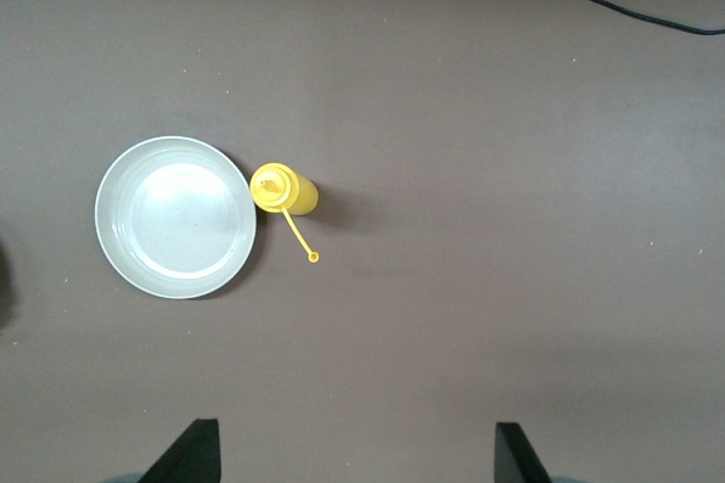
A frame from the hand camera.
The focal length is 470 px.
Input: How much up-down offset separates the yellow squeeze bottle from the TCP's approach line in the tool frame?
Output: up: 94 mm
Input: Would a 500 mm advance of the TCP along its approach vector fall short of the yellow squeeze bottle? Reply YES or NO.
Output: NO
Input: The yellow squeeze bottle: left or right of the hand?
Output: left
